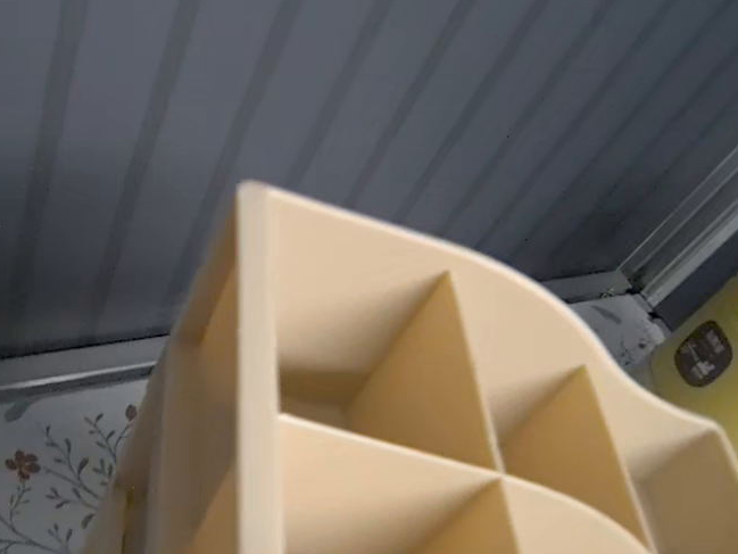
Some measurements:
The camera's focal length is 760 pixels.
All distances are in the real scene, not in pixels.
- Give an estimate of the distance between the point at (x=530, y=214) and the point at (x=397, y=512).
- My estimate is 21 inches.
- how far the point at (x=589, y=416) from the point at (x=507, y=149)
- Roughly 16 inches in a straight line.
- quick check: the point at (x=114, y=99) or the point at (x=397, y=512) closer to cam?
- It looks like the point at (x=397, y=512) is nearer.
